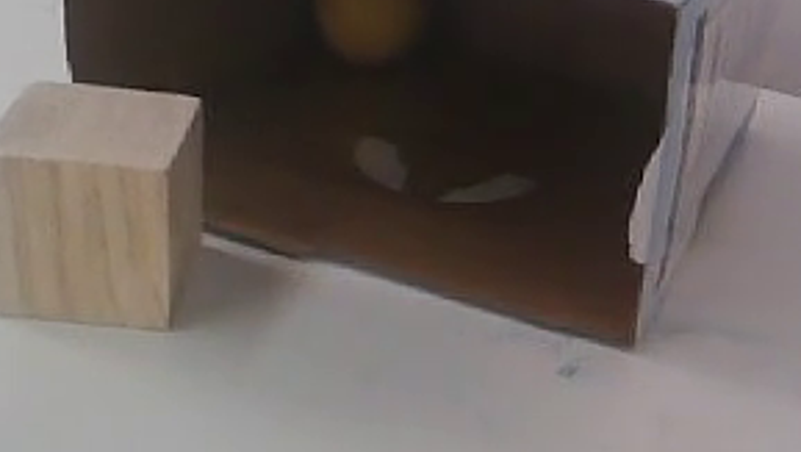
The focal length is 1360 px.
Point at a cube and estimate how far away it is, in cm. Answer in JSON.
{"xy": [92, 173], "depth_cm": 43.5}
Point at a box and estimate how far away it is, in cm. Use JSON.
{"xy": [522, 167], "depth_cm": 59.5}
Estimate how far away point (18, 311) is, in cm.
46.0
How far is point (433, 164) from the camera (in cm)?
58.7
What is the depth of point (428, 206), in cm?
55.4
